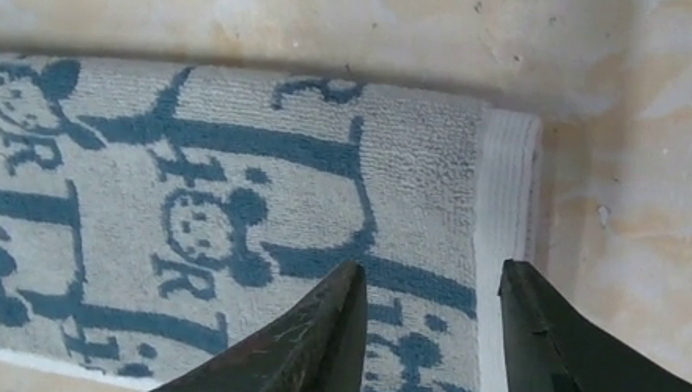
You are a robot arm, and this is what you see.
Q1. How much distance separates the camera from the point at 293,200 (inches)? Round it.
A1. 8

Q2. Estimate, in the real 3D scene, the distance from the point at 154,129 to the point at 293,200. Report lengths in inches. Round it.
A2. 2

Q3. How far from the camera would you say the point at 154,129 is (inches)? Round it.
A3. 8

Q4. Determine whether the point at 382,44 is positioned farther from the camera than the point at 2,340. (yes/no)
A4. no

